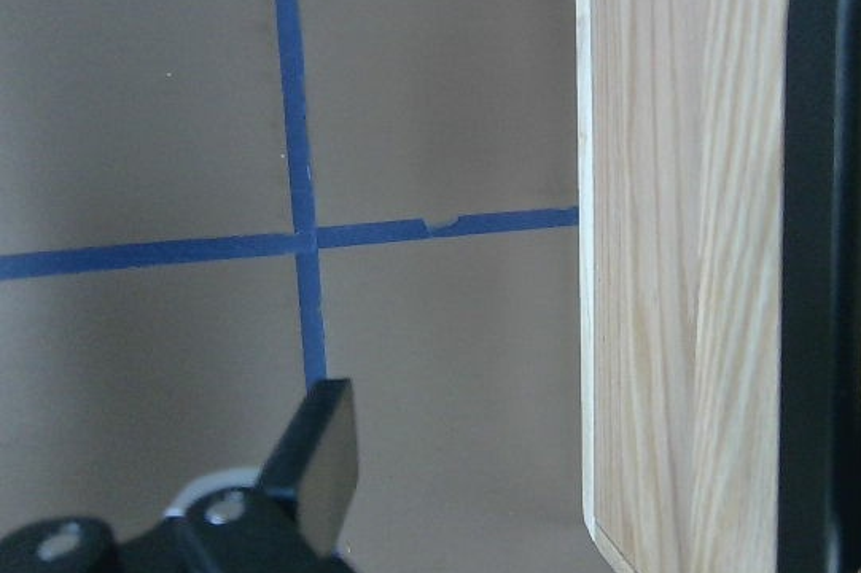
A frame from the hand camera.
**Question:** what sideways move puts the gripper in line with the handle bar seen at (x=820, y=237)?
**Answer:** right 1.4 in

